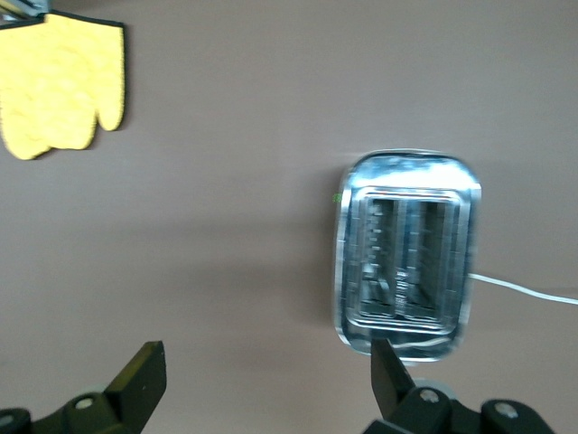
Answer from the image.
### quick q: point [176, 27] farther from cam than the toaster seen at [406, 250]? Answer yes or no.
yes

